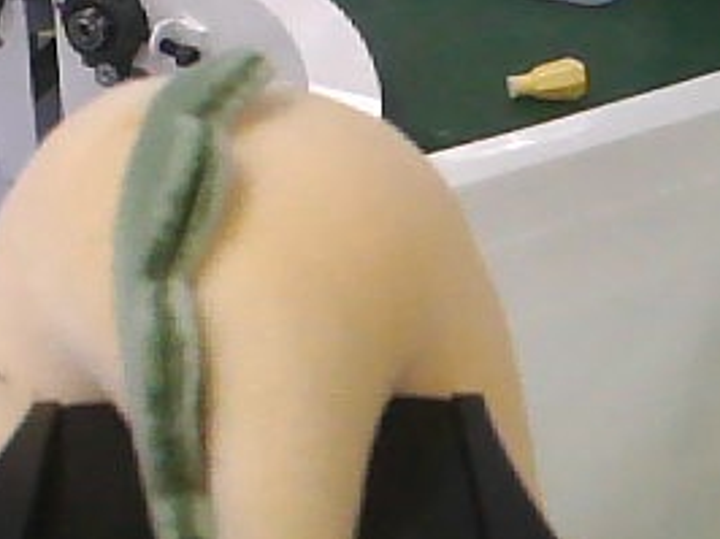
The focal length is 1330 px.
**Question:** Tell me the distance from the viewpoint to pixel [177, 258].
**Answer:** Approximately 10.6 cm.

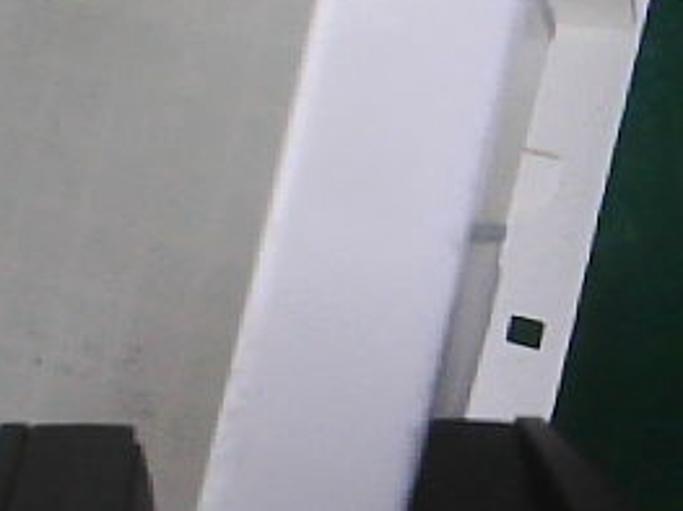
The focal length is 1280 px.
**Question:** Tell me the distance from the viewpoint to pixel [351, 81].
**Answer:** Approximately 9.3 cm.

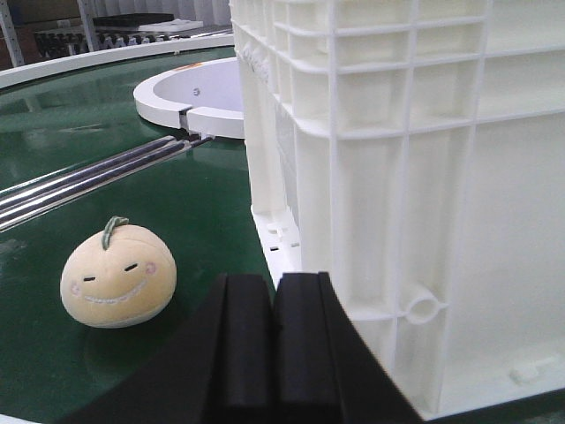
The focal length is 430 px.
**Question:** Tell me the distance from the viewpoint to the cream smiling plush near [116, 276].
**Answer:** Approximately 29.7 cm.

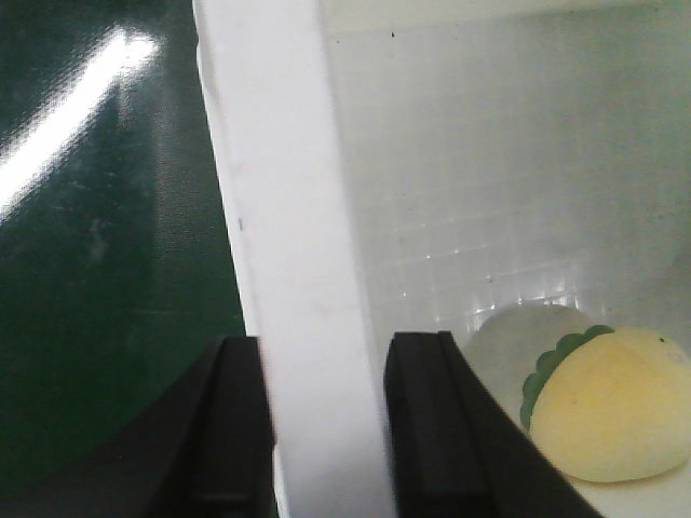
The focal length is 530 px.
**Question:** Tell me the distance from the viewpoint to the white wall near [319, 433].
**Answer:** Approximately 9.2 cm.

